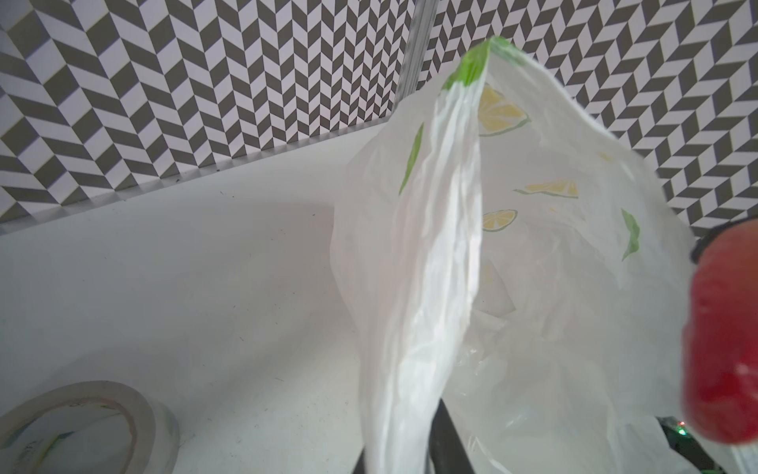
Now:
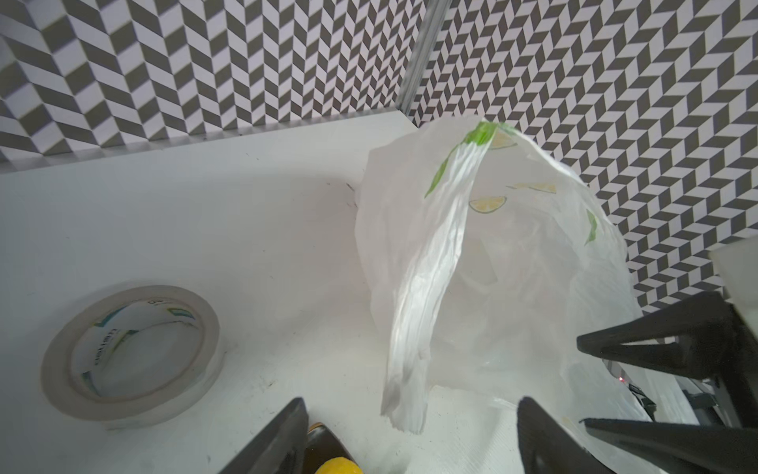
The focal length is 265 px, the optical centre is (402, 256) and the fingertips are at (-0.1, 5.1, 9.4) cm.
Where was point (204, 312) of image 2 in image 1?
[136, 409]
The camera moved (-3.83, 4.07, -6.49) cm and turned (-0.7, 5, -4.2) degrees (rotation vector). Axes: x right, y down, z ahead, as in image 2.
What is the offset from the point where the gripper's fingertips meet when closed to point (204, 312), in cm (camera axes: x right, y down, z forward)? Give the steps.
In image 1: (136, 409)
Lens distortion: small
Without the rotation = (136, 409) rotated by (0.7, -5, 4.2) degrees = (75, 397)
Shift in x = 75 - 204 = -129 px
Pixels from centre = 75 - 402 = -327 px
Depth = (focal length * move right - pixels from centre * move ahead) / shift = (265 * (-3.83) - (-327) * (-6.49)) / (-129) = (-1014.95 - 2122.23) / (-129) = -3137.18 / (-129) = 24.3 cm
Right of the camera ≈ -18.4 cm
Down from the camera ≈ 4.9 cm
Offset = (right, down, depth) - fingertips = (-18.4, 4.9, 24.3) - (-0.1, 5.1, 9.4) = (-18.3, -0.2, 14.9) cm
Between the fingers? no
